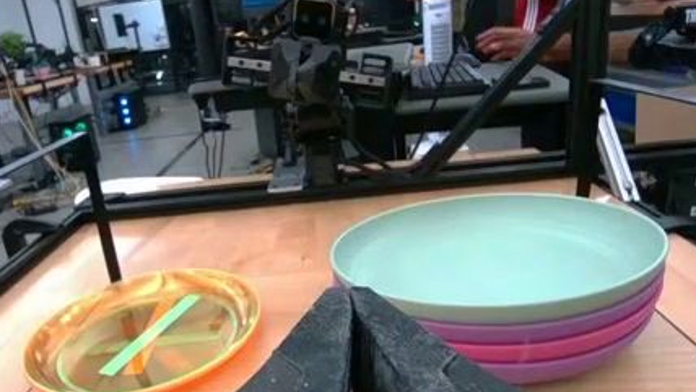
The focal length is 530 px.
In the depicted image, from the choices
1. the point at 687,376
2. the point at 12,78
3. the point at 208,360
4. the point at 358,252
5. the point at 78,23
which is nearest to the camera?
the point at 687,376

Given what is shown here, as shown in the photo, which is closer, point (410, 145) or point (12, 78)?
point (410, 145)

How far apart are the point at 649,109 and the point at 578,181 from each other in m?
0.468

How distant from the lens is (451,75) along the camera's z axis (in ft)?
3.659

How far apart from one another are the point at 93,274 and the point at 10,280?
95mm

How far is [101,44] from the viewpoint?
4.305 meters

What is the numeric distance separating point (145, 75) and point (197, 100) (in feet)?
11.996

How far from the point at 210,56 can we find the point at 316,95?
0.622 m

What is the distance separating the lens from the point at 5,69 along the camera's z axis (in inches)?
139.08

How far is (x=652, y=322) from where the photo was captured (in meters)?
0.335

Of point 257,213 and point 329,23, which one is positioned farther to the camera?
point 257,213

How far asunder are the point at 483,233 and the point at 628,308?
156 mm

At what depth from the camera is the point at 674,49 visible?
0.988 metres

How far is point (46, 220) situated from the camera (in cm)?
68.2

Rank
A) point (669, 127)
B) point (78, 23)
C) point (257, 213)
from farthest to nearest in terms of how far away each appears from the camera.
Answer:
point (78, 23), point (669, 127), point (257, 213)

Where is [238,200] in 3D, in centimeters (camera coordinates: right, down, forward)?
(-16.0, 0.8, 75.2)

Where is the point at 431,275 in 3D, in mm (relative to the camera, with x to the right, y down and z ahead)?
(59, 57, 381)

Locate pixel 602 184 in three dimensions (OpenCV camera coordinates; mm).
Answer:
(340, -14, 739)

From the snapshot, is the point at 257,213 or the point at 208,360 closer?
the point at 208,360

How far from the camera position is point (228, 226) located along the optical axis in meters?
0.684

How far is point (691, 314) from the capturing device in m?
0.418

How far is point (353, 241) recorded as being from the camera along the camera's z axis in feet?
1.289

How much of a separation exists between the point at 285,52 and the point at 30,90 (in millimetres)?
4013
